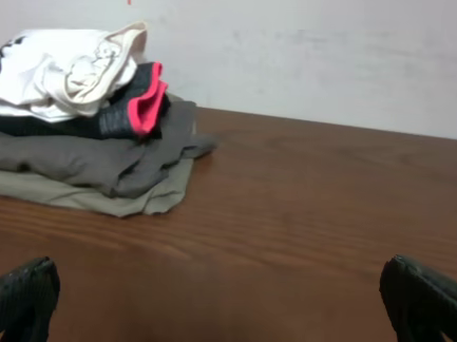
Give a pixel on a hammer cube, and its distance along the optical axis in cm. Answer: can't see any hammer cube
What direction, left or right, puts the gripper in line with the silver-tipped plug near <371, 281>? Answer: no silver-tipped plug visible
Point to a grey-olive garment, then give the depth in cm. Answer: <62, 163>, 34.3 cm
